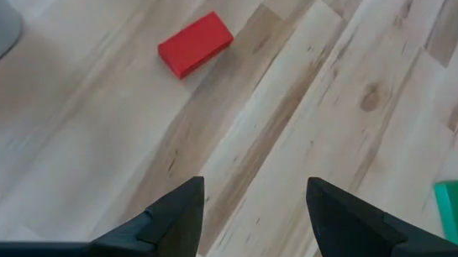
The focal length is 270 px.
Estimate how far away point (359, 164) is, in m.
0.278
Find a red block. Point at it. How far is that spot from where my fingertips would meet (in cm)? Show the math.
Where the fingertips would meet: at (260, 191), depth ≈ 11.0 cm
Red block: at (204, 39), depth ≈ 23.7 cm
Forward = object depth - fingertip depth = 23.7 - 11.0 = 12.7 cm
Right of the fingertips ≈ -3.7 cm
Down from the fingertips ≈ -11.1 cm
Total distance = sqrt(forward^2 + right^2 + down^2) = sqrt(12.7^2 + (-3.7)^2 + (-11.1)^2) = 17.3 cm
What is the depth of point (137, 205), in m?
0.221
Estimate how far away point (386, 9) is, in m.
0.312
